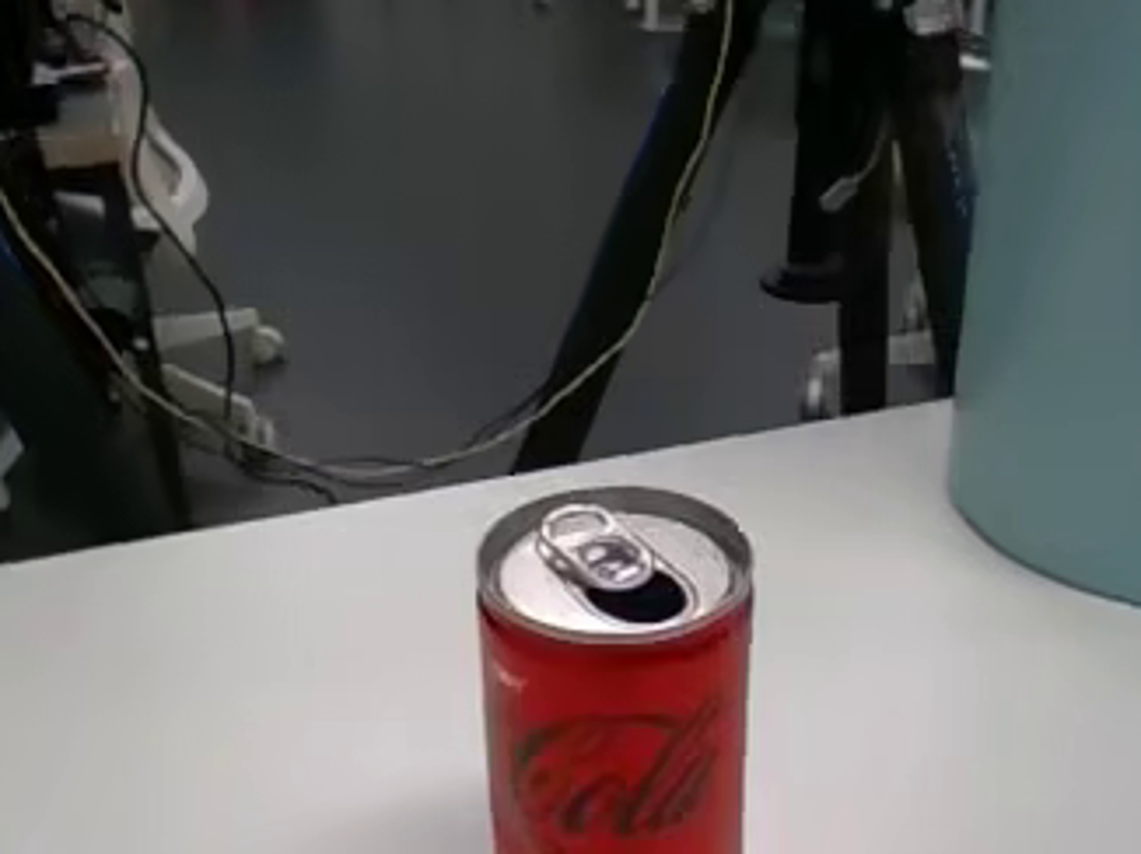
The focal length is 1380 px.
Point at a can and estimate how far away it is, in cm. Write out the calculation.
Pixel: (617, 803)
Edges: (488, 756), (743, 756)
Span in the image = 743 − 488 = 255 px
Real span ≈ 4.9 cm
Depth = focal length × real span / span in the image = 1380 × 4.9 / 255 = 26.5 cm
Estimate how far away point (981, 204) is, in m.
0.424
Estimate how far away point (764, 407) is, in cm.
242.2
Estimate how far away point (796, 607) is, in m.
0.422
